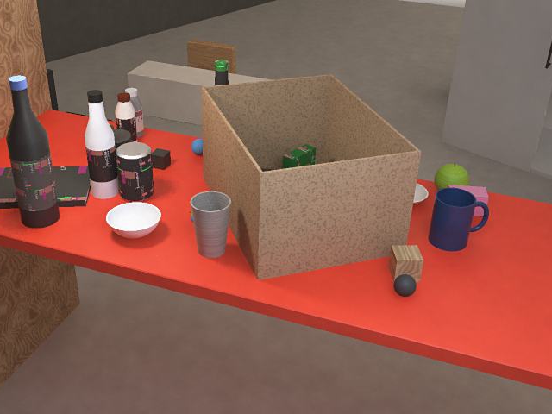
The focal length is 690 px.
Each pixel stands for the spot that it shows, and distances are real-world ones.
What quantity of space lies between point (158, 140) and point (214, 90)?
32.5 cm

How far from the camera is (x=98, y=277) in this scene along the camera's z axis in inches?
92.97

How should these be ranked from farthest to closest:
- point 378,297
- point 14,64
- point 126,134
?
point 14,64, point 126,134, point 378,297

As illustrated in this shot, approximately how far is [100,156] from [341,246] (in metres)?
0.537

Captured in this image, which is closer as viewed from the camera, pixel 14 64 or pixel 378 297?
pixel 378 297

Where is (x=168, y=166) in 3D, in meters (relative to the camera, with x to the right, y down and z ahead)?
(-0.252, -0.096, 1.615)

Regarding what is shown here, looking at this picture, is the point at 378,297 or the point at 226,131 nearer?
the point at 378,297

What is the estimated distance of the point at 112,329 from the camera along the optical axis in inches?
84.08

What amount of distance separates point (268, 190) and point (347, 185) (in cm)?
14.6

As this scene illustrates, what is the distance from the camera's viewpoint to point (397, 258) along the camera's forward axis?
1242 mm

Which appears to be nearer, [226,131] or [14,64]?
[226,131]

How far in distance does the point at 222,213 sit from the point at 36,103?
0.832 metres

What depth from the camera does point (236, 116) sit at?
1.513m

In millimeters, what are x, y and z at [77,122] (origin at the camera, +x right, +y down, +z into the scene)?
(-525, -224, 1809)

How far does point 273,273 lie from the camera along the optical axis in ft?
4.118

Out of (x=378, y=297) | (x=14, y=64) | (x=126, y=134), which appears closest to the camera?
(x=378, y=297)

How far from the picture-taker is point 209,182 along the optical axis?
1.520 meters

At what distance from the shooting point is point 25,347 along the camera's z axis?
6.539 feet

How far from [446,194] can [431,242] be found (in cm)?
10.0

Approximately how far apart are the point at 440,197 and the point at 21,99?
2.686 ft

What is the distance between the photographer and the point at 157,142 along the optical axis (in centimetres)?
171.9

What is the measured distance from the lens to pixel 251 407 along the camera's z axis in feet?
6.197

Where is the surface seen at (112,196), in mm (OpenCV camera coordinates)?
(-353, -23, 1483)
